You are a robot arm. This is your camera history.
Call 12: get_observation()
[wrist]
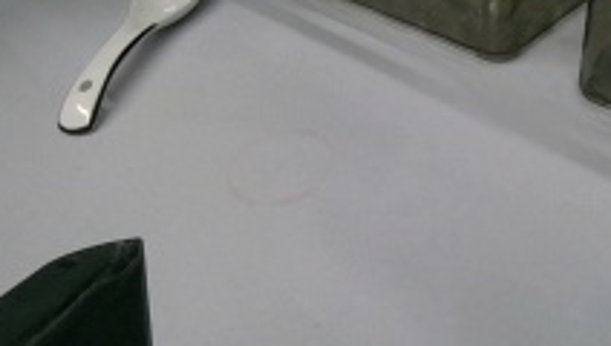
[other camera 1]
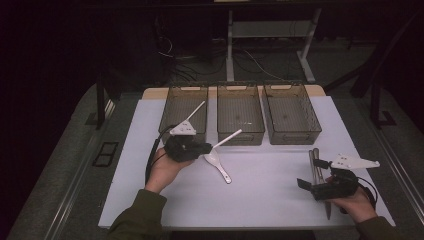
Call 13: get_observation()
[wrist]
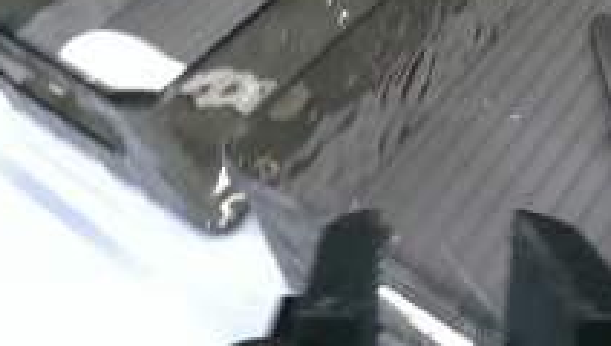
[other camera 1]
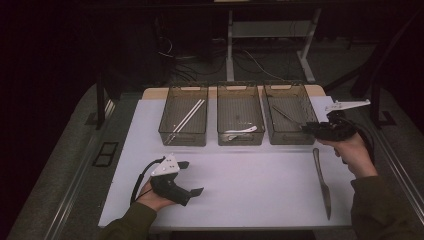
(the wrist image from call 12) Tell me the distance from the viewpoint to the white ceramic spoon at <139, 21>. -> Approximately 32.1 centimeters.
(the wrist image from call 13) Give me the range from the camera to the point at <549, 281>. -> 7.8 centimeters.
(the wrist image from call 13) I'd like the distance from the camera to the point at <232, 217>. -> The depth is 25.1 centimeters.
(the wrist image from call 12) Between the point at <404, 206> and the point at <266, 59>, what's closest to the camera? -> The point at <404, 206> is the nearer one.
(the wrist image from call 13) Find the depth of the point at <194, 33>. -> It's 33.2 centimeters away.
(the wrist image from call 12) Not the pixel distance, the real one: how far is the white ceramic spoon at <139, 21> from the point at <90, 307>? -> Around 27.1 centimeters.
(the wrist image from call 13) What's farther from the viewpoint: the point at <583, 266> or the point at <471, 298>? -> It's the point at <471, 298>.
